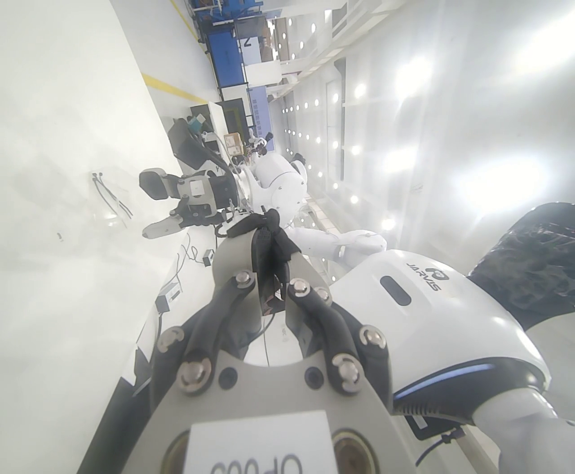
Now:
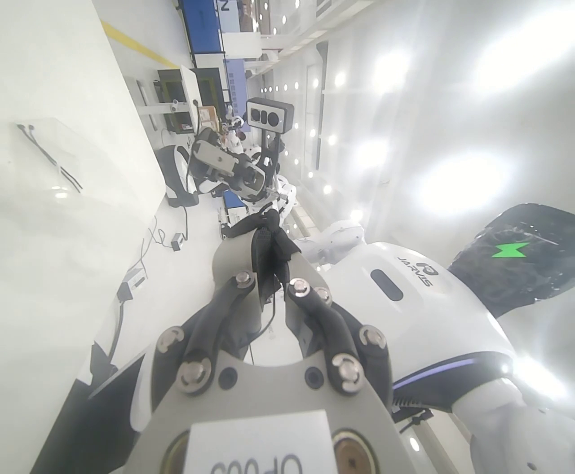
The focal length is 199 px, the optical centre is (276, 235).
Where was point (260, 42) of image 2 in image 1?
[280, 68]
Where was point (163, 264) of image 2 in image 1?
[196, 278]
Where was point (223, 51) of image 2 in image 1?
[246, 82]
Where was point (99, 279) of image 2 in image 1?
[143, 286]
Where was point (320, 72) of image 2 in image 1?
[339, 87]
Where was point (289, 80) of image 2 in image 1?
[309, 98]
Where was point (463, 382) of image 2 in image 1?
[480, 389]
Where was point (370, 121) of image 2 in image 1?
[395, 127]
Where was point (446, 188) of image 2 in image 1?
[489, 189]
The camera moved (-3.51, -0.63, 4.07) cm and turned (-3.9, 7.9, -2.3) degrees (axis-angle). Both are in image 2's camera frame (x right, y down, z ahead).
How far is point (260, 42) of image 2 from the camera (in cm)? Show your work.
Match in image 1: (280, 68)
Lens distortion: small
Without the rotation = (280, 68) rotated by (3.9, -7.9, 2.3) degrees = (259, 42)
Disparity in x = 259 - 260 = -1 px, too small to triangulate
Depth ~ 519.6 cm
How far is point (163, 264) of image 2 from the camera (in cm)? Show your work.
Match in image 1: (196, 278)
Lens distortion: small
Without the rotation = (196, 278) rotated by (3.9, -7.9, 2.3) degrees = (162, 262)
Disparity in y = 262 - 264 = -2 px, too small to triangulate
Depth ~ 206.5 cm
